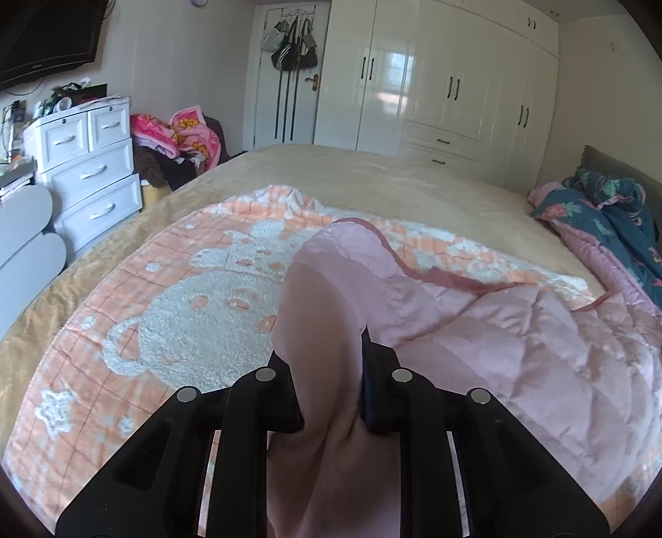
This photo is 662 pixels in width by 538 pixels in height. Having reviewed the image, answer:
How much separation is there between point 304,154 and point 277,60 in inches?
83.59

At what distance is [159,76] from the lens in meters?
1.126

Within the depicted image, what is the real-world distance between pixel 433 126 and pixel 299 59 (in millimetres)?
1587

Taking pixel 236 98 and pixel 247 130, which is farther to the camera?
pixel 247 130

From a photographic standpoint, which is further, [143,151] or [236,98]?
[236,98]

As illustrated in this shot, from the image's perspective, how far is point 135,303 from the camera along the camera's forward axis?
0.838 ft

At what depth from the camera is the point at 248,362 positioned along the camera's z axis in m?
0.237

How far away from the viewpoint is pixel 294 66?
6.977ft

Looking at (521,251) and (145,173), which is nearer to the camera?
(521,251)

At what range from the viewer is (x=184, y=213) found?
46.5 centimetres

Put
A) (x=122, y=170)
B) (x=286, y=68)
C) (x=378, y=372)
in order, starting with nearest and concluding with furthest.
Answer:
(x=378, y=372) → (x=122, y=170) → (x=286, y=68)

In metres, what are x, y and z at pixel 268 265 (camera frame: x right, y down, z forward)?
(-0.090, -0.004, 0.367)

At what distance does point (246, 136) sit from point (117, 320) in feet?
10.405

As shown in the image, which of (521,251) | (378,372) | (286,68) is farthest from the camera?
(286,68)

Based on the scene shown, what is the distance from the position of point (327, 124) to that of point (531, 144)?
2096 millimetres

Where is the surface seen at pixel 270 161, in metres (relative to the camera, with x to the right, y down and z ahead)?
(-0.229, -0.408, 0.905)

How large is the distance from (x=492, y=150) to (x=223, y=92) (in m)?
2.773

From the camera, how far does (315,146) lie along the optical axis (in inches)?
50.73

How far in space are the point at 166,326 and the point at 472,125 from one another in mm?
2632

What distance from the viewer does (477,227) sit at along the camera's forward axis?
2.138ft

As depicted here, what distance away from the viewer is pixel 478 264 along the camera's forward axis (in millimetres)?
442

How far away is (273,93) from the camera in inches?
95.58

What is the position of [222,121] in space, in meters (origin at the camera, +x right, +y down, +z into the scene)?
(-1.151, -1.549, 2.226)
